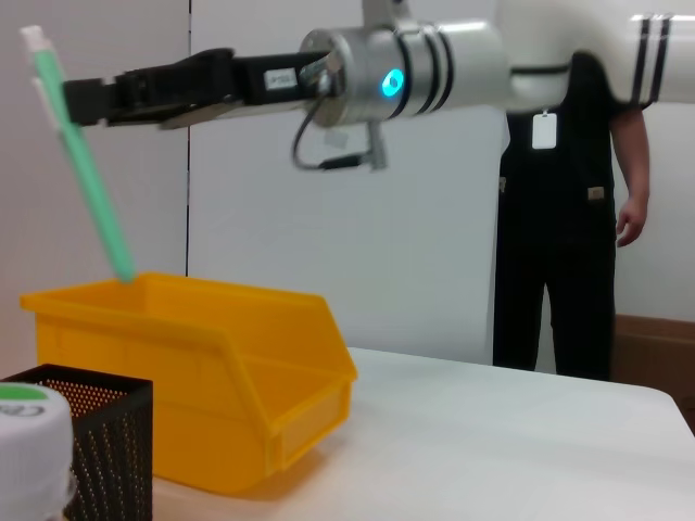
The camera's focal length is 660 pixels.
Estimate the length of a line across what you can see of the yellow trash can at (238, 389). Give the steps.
Real size ~ 23.5 cm
Opposite edges: (39, 361), (349, 406)
Size in the image = sqrt((349 - 39)**2 + (406 - 361)**2) = 313 px
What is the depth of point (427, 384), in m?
0.712
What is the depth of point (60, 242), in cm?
65.5
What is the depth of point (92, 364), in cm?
47.7
